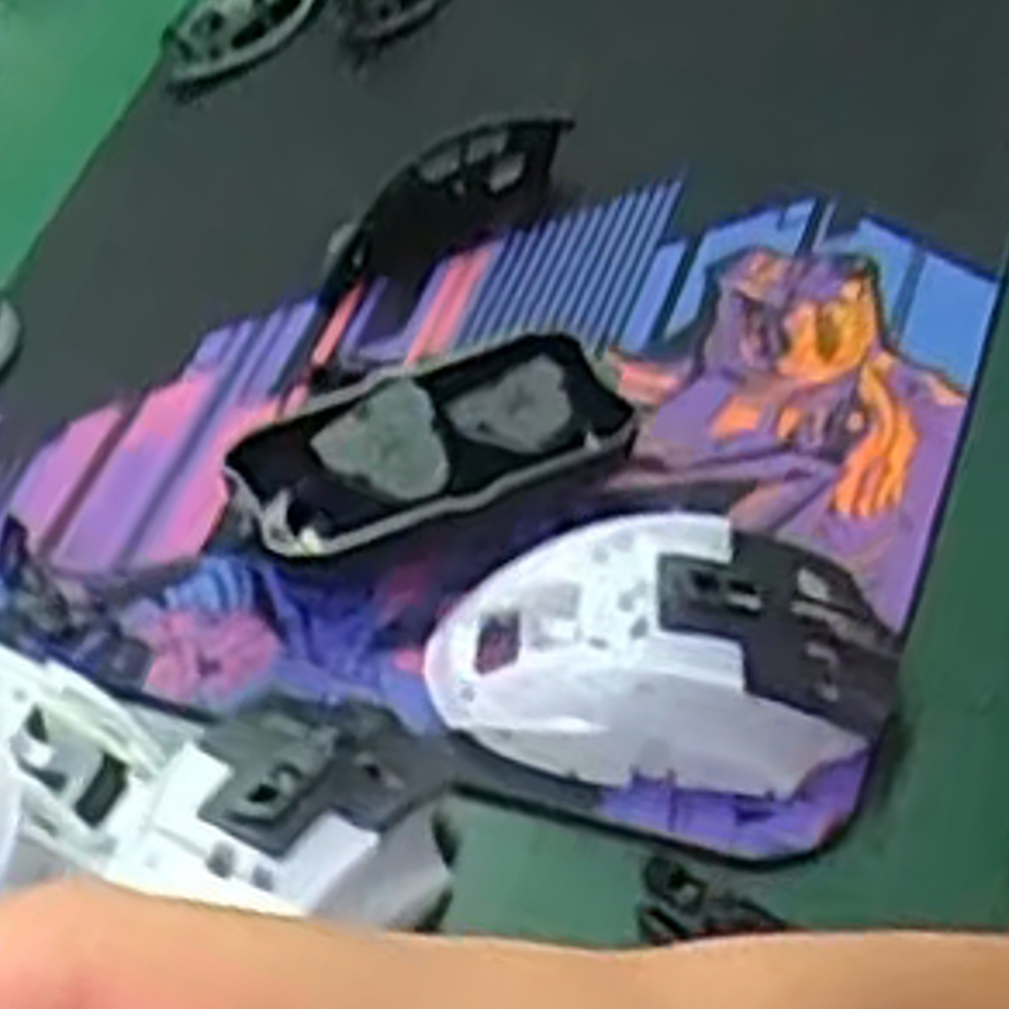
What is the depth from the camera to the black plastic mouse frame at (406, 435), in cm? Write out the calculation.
Edge pixels: (234, 512), (609, 379)
Actual span parallel to the image plane ≈ 11.1 cm
Apparent span = √((609 - 234)² + (512 - 379)²) = 398 px
Focal length ≈ 2080 px
Distance from the camera = focal length × actual span / apparent span = 2080 × 11.1 / 398 = 58.0 cm
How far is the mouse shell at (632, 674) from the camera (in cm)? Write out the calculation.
Edge pixels: (428, 638), (896, 671)
Actual span parallel to the image plane ≈ 11.9 cm
Apparent span = √((896 - 428)² + (671 - 638)²) = 469 px
Distance from the camera = focal length × actual span / apparent span = 2080 × 11.9 / 469 = 52.8 cm
